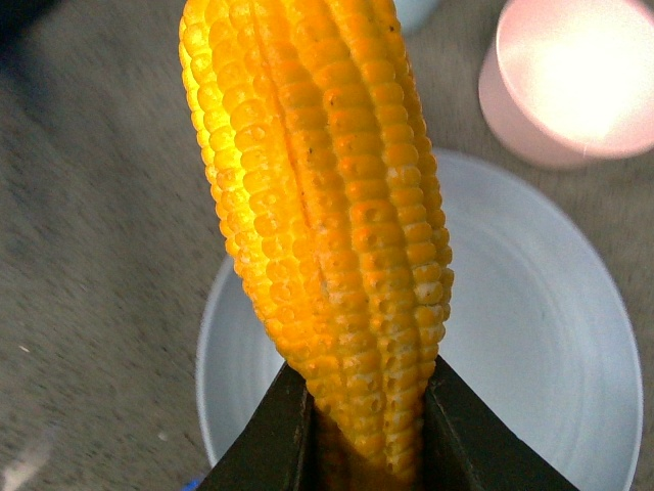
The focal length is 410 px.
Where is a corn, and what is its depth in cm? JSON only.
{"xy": [308, 120], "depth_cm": 7.1}
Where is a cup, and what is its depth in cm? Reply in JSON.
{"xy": [566, 77], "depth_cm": 28.4}
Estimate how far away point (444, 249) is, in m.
0.082
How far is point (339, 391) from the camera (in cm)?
7.3
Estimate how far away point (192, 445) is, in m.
0.199
